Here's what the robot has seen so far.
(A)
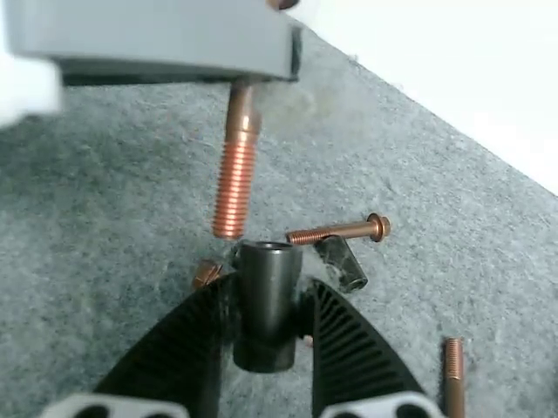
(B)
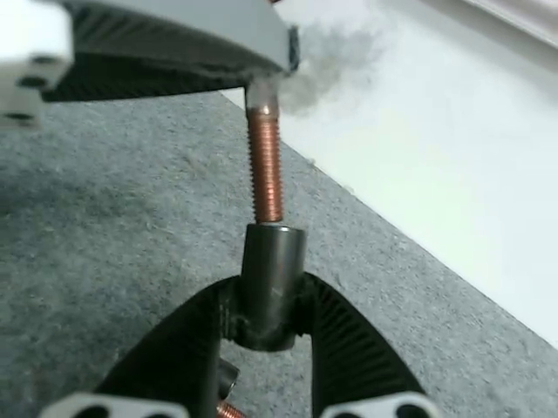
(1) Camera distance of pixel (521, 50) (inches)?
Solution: It's 14.6 in away.
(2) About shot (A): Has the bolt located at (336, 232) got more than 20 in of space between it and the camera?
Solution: Nope
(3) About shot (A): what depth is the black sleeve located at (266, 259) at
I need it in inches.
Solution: 4.2 in from the camera.
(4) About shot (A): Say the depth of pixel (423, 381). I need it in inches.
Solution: Close to 8.4 in.
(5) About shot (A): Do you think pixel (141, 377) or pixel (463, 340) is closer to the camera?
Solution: Pixel (141, 377), I think.
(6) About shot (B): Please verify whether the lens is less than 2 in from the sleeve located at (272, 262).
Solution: Nope
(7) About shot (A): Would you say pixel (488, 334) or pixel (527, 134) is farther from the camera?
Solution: Farther: pixel (527, 134)
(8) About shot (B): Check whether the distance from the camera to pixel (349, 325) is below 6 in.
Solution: Yep
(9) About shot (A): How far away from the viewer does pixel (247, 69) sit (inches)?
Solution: That's 3.3 in.
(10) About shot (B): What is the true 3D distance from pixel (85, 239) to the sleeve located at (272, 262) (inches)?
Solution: Straight line: 7.7 in.
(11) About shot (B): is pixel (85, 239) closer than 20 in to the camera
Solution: Yep
